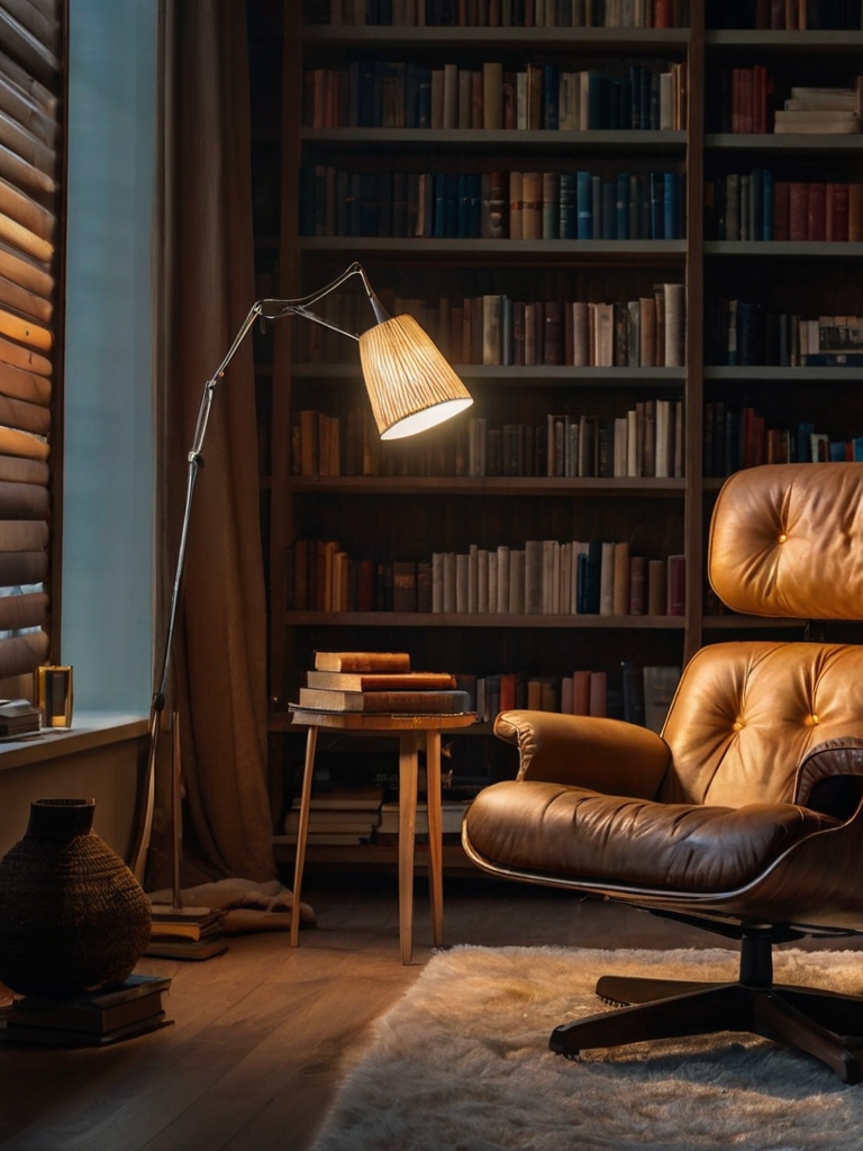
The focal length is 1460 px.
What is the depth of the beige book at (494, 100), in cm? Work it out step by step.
Edge pixels: (493, 62), (492, 129)
True size: about 17.9 cm
Size in pixels = sqrt((493 - 492)^2 + (129 - 62)^2) = 67 px
Depth = focal length * true size / size in pixels = 1460 * 17.9 / 67 = 390.1 cm
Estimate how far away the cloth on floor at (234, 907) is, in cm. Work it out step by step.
Edge pixels: (149, 895), (316, 919)
True size: about 39.4 cm
Size in pixels = sqrt((316 - 149)^2 + (919 - 895)^2) = 169 px
Depth = focal length * true size / size in pixels = 1460 * 39.4 / 169 = 340.4 cm
